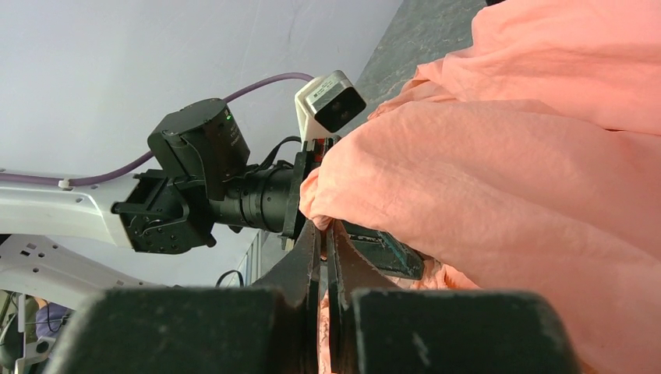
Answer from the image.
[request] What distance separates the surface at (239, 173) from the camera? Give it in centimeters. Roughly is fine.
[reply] 29 centimeters
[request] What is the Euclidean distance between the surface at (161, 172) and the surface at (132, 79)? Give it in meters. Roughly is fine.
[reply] 0.42 meters
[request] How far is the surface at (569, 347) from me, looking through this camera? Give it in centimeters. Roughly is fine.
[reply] 3 centimeters
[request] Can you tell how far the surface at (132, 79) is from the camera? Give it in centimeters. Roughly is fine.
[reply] 64 centimeters
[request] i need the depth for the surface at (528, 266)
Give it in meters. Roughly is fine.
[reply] 0.12 meters
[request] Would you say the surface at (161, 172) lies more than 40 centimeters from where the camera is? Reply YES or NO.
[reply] NO
